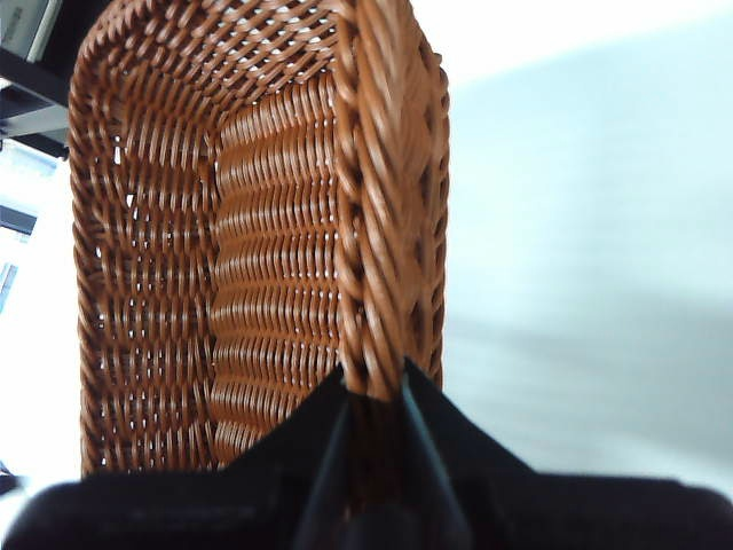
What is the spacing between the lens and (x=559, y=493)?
0.056 m

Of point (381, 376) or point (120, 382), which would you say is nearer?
point (381, 376)

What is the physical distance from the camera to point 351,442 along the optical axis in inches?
4.34

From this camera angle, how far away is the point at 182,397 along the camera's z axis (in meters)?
0.245

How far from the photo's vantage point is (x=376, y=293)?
0.110 metres

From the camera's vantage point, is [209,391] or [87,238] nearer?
[87,238]

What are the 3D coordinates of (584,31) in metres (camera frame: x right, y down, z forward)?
(0.127, -0.147, 0.316)

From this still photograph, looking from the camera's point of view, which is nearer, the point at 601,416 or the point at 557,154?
the point at 601,416

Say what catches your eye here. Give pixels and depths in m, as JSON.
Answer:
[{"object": "basket", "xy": [172, 228], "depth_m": 0.251}]

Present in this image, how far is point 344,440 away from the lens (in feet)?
0.338

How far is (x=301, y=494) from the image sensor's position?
73mm

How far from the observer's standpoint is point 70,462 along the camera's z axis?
519 millimetres

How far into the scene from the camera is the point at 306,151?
0.217m

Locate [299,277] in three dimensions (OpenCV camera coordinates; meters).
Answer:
(-0.032, 0.002, 0.215)

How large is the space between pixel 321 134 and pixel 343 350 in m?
0.124

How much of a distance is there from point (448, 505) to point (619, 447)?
0.643 ft

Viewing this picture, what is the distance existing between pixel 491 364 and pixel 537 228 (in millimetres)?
82

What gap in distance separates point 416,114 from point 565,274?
0.584 feet
